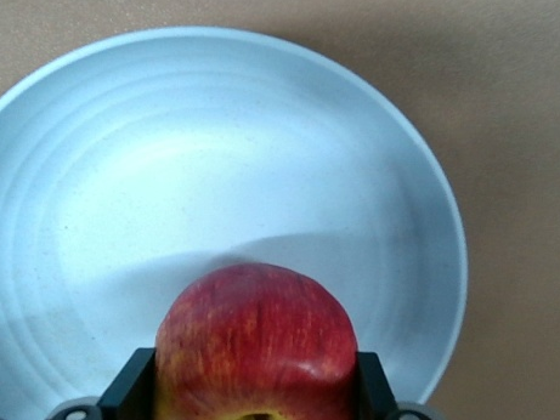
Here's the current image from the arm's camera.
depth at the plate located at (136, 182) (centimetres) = 18
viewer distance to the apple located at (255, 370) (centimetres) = 13
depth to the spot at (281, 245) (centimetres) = 19
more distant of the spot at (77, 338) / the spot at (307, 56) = spot at (77, 338)
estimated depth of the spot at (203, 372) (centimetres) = 13
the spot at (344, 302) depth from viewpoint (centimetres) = 20
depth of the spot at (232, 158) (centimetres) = 18
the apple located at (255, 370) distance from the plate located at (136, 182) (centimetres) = 9
